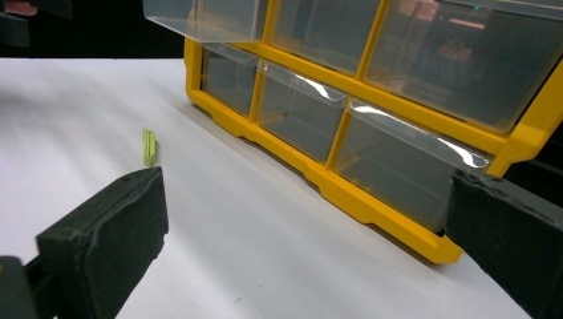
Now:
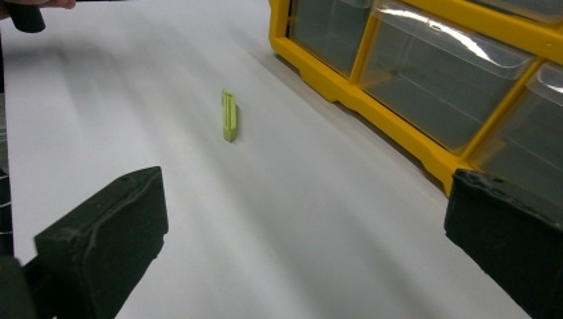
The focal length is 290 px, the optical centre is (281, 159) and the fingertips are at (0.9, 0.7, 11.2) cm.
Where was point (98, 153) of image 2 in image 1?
[22, 178]
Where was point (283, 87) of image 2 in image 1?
[198, 127]
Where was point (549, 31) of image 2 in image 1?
[351, 78]
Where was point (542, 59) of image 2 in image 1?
[351, 95]
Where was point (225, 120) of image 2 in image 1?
[145, 150]
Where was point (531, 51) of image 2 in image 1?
[345, 90]
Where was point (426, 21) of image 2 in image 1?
[291, 74]
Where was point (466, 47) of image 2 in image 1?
[314, 89]
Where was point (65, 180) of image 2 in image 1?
out of view
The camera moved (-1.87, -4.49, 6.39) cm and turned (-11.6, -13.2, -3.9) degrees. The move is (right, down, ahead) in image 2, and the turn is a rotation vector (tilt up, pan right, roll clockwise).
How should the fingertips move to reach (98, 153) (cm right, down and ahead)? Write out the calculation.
In image 1: (22, 178)
Lens distortion: small
Corrected for the turn = (22, 178) rotated by (11.6, 13.2, 3.9) degrees = (122, 107)
Disparity in y = 107 − 153 = -46 px
Pixels from centre = 107 − 159 = -52 px
Depth = (focal length × move down − pixels from centre × move ahead) / disparity = (290 × (-4.49) − (-52) × 6.39) / (-46) = (-1302.1 − (-332.28)) / (-46) = -969.82 / (-46) = 21.1 cm
Right of the camera = (x − centre x) × depth / focal length = (98 − 281) × 21.1 / 290 = -13.3 cm
Down from the camera = (y − centre y) × depth / focal length = (153 − 159) × 21.1 / 290 = -0.4 cm
Offset = (right, down, depth) − fingertips = (-13.3, -0.4, 21.1) − (0.9, 0.7, 11.2) = (-14.2, -1.1, 9.9) cm
Is that point where the fingertips would close? no
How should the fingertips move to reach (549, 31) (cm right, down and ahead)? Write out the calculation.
In image 1: (351, 78)
Lens distortion: small
Corrected for the turn = (351, 78) rotated by (11.6, 13.2, 3.9) degrees = (446, 7)
Disparity in x = 446 − 549 = -103 px
Pixels from centre = 446 − 281 = 165 px
Depth = (focal length × move right − pixels from centre × move ahead) / disparity = (290 × (-1.87) − 165 × 6.39) / (-103) = (-542.3 − 1054.35) / (-103) = -1596.65 / (-103) = 15.5 cm
Right of the camera = (x − centre x) × depth / focal length = (549 − 281) × 15.5 / 290 = 14.3 cm
Down from the camera = (y − centre y) × depth / focal length = (31 − 159) × 15.5 / 290 = -6.8 cm
Offset = (right, down, depth) − fingertips = (14.3, -6.8, 15.5) − (0.9, 0.7, 11.2) = (13.4, -7.5, 4.3) cm
Is that point where the fingertips would close? no
